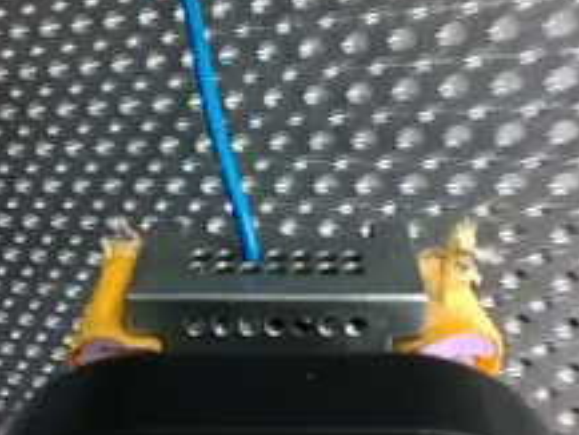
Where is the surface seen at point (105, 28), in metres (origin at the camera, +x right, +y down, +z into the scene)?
(-0.088, -0.091, 0.382)

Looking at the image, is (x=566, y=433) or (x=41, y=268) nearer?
(x=566, y=433)

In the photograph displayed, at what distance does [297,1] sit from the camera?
0.335m

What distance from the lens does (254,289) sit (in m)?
0.111

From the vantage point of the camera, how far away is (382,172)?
0.343 metres

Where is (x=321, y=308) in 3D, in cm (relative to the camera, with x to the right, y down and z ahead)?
(0.4, 1.3, 11.0)

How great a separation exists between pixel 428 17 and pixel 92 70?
17.1 cm

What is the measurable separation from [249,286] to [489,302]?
0.815ft

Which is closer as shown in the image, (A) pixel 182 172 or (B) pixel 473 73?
(B) pixel 473 73

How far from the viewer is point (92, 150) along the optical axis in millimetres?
407

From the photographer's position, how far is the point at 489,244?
1.091ft

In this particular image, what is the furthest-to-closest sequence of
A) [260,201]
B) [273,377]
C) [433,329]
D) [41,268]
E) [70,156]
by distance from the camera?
[41,268]
[70,156]
[260,201]
[433,329]
[273,377]

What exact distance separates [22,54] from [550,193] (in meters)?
0.267

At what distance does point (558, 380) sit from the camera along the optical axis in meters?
0.337

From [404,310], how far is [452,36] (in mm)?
226

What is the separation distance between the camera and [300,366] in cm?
8.7

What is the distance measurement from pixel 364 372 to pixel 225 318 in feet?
0.101

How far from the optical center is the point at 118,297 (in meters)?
0.118

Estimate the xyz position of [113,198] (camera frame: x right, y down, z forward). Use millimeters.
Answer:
(-91, -10, 410)

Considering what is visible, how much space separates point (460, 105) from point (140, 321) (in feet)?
0.771

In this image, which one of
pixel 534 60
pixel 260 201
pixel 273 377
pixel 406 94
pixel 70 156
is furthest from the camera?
pixel 70 156

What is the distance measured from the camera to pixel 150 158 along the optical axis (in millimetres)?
393

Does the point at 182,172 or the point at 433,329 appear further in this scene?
the point at 182,172
